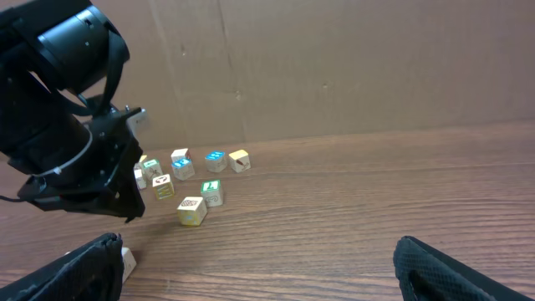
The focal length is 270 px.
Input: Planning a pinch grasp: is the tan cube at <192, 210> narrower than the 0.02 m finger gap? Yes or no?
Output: No
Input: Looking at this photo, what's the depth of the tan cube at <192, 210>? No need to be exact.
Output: From where the picture was taken, the tan cube at <192, 210> is about 39 cm away.
